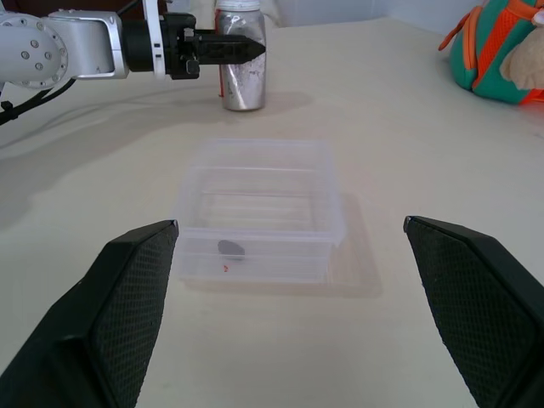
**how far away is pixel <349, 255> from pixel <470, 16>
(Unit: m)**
roughly 0.464 m

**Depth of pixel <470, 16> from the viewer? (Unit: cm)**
roughly 48.7 cm

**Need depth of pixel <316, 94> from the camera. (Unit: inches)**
roughly 17.9 in

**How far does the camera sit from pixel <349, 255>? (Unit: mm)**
roughly 235 mm

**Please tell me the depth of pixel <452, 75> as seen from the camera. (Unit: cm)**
roughly 52.0 cm

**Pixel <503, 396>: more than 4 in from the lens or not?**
no

